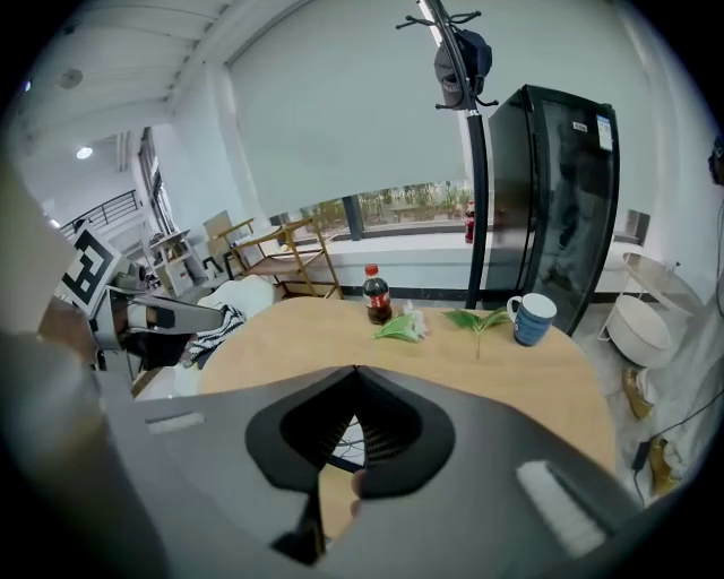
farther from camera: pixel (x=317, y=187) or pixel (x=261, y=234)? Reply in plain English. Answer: Between pixel (x=317, y=187) and pixel (x=261, y=234), the one lying at greater depth is pixel (x=317, y=187).
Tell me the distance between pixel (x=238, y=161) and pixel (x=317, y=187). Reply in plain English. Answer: distance from pixel (x=238, y=161) to pixel (x=317, y=187) is roughly 802 mm
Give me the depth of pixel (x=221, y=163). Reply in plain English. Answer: Pixel (x=221, y=163) is at a depth of 1034 mm.
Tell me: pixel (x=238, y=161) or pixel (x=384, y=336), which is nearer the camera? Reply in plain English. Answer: Between pixel (x=238, y=161) and pixel (x=384, y=336), the one closer to the camera is pixel (x=384, y=336).
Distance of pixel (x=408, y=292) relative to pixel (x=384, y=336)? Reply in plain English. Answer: Pixel (x=384, y=336) and pixel (x=408, y=292) sit about 769 mm from each other.
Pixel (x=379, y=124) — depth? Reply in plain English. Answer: Pixel (x=379, y=124) lies at roughly 761 mm from the camera.
